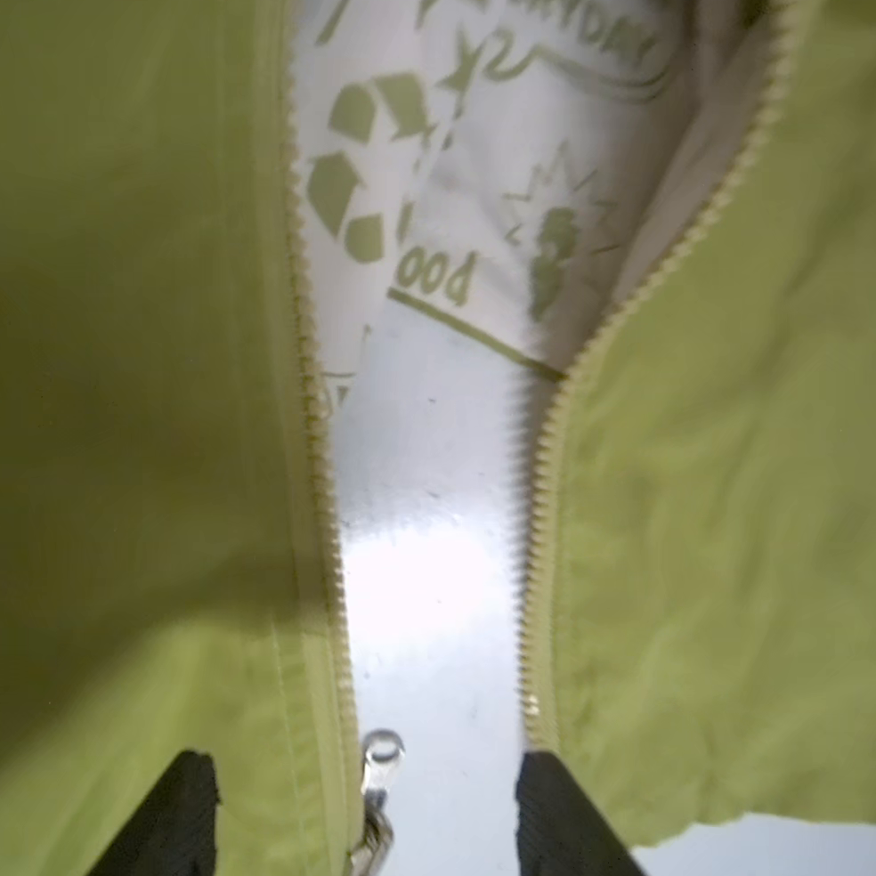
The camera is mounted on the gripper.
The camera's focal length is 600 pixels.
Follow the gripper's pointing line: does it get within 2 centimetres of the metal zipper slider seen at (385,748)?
No.
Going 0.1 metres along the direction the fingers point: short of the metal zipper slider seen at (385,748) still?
No.
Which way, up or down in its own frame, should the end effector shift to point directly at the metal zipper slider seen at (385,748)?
Down.
